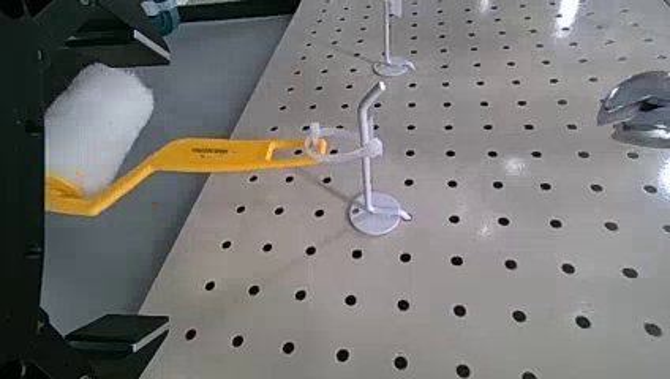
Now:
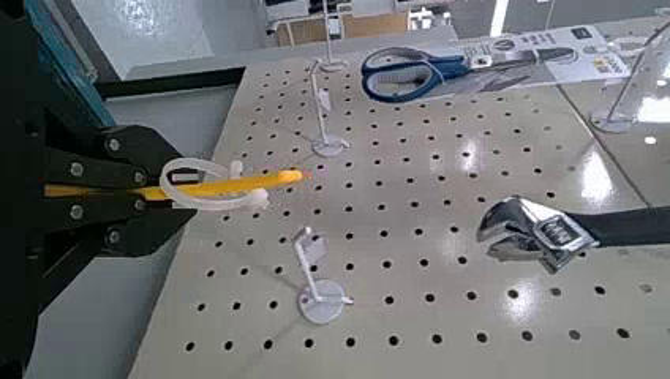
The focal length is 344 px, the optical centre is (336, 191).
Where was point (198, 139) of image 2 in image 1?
[249, 63]
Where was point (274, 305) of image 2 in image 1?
[320, 214]
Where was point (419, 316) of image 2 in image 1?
[490, 239]
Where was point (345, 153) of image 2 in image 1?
[409, 75]
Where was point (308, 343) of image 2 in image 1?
[357, 254]
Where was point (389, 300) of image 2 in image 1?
[454, 220]
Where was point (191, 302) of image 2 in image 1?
[231, 204]
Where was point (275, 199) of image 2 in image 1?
[329, 113]
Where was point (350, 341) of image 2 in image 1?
[404, 257]
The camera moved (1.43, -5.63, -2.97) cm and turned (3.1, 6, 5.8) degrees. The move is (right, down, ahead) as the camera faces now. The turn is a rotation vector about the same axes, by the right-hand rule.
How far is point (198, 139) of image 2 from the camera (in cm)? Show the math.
Match in image 1: (249, 63)
Lens distortion: small
Without the rotation = (249, 63) rotated by (-3.1, -6, -5.8) degrees = (200, 91)
Parallax in y = 91 - 139 = -48 px
Pixels from centre = 91 - 191 = -100 px
Depth = (focal length * move down - pixels from centre * move ahead) / parallax = (344 * (-5.63) - (-100) * (-2.97)) / (-48) = (-1936.72 - 297) / (-48) = -2233.72 / (-48) = 46.5 cm
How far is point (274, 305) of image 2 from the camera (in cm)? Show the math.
Match in image 1: (320, 214)
Lens distortion: small
Without the rotation = (320, 214) rotated by (-3.1, -6, -5.8) degrees = (287, 236)
Parallax in y = 236 - 305 = -69 px
Pixels from centre = 236 - 191 = 45 px
Depth = (focal length * move down - pixels from centre * move ahead) / parallax = (344 * (-5.63) - 45 * (-2.97)) / (-69) = (-1936.72 - (-133.65)) / (-69) = -1803.07 / (-69) = 26.1 cm
